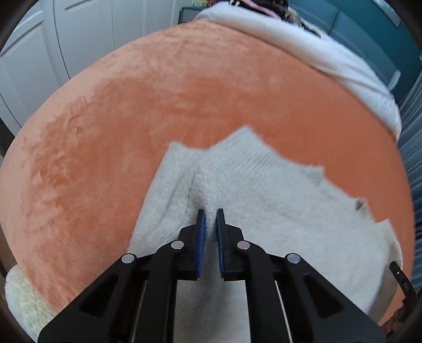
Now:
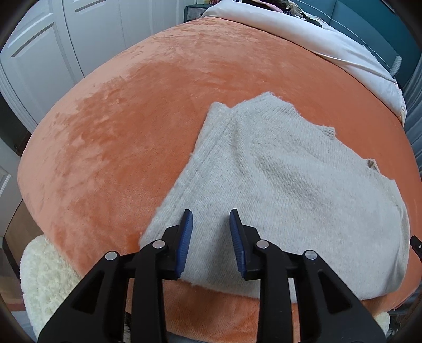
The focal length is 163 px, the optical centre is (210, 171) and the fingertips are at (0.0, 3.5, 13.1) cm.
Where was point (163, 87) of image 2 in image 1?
[123, 114]
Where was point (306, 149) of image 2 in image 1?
[282, 214]
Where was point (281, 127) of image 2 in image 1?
[254, 190]
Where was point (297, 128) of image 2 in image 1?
[276, 184]
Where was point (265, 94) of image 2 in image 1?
[242, 131]
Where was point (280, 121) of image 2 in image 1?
[255, 179]
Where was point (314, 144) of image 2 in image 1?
[295, 204]
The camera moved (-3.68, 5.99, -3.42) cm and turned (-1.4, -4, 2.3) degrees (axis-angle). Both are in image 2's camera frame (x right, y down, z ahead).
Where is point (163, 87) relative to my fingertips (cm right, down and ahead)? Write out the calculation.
Same point in image 1: (123, 114)
Lens distortion: too large to triangulate
Depth ~ 24.5 cm
Right of the camera ~ -8.1 cm
Down from the camera ~ -14.5 cm
From the fingertips = (right, down, depth) - fingertips = (-8.1, -14.5, 24.5) - (0.0, 3.5, 13.1) = (-8.1, -18.0, 11.4) cm
Between the fingers? no
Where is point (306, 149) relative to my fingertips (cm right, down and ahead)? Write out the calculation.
Same point in image 1: (282, 214)
Lens distortion: too large to triangulate
Depth ~ 18.4 cm
Right of the camera ~ 12.4 cm
Down from the camera ~ -2.8 cm
From the fingertips = (right, down, depth) - fingertips = (12.4, -2.8, 18.4) - (0.0, 3.5, 13.1) = (12.4, -6.3, 5.3) cm
Between the fingers? no
